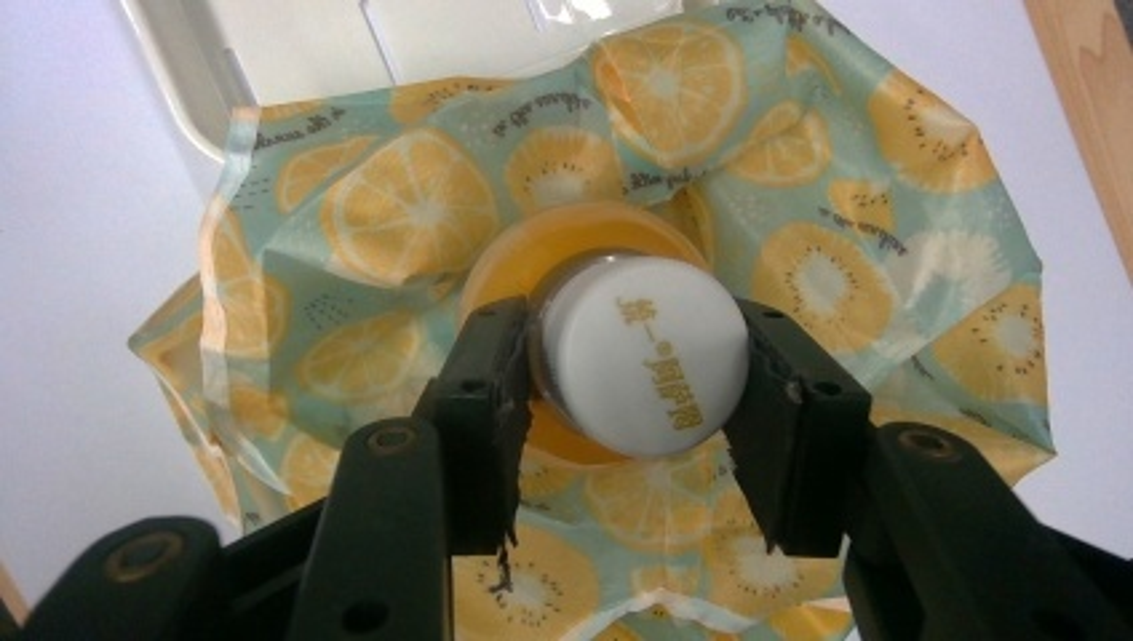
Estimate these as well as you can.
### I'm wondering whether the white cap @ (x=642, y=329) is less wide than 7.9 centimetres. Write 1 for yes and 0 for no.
1

